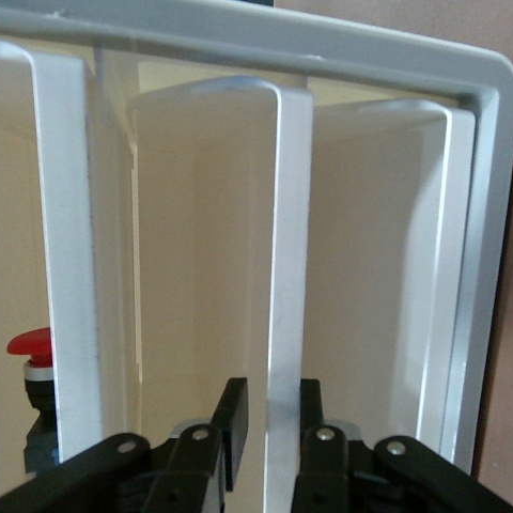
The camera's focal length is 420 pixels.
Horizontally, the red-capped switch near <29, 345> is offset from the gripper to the left.
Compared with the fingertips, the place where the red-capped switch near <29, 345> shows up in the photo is higher.
